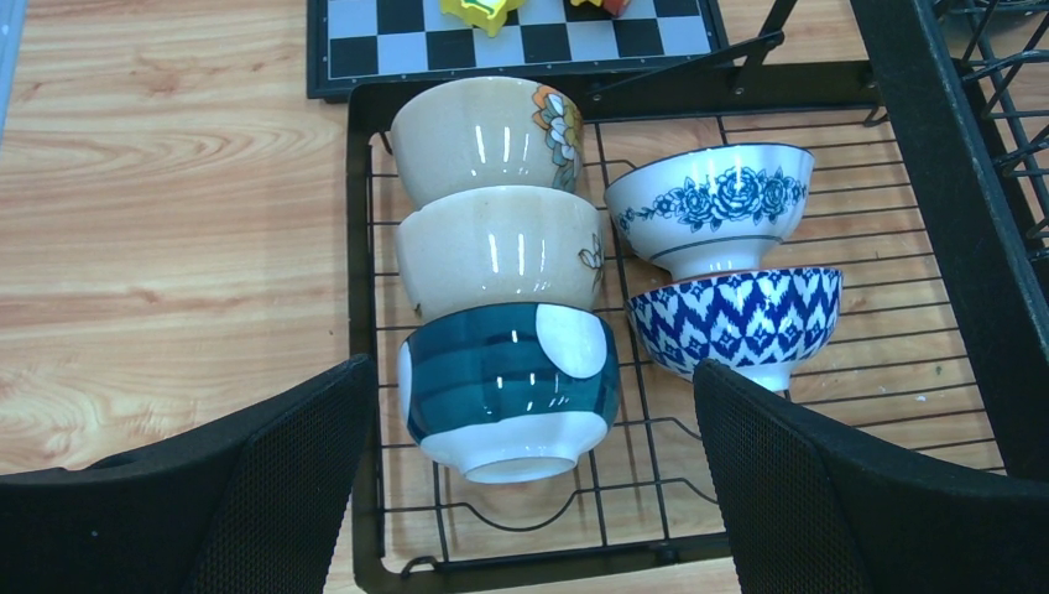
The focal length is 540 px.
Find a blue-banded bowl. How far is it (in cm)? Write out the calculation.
Position in the image: (507, 365)
Edges: (401, 403), (619, 382)
Apparent span = √((619 - 401)² + (403 - 382)²) = 219 px
True span ≈ 10.2 cm
Depth = focal length × true span / apparent span = 540 × 10.2 / 219 = 25.2 cm
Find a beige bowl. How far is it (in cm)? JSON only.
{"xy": [496, 244], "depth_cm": 24.8}
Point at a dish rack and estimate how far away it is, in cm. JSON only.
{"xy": [438, 543], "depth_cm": 31.7}
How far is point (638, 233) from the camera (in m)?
0.297
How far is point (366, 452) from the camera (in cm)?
30.3
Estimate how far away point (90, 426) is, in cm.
32.9
